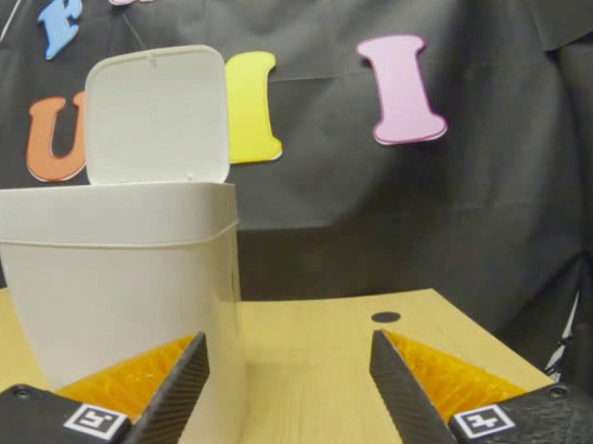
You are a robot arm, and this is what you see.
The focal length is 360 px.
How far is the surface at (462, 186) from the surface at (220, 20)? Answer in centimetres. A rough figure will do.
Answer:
79
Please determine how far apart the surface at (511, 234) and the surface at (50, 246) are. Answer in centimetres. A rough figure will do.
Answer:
83
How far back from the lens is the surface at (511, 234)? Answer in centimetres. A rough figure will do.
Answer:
69
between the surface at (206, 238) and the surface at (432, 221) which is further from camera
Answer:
surface at (432, 221)
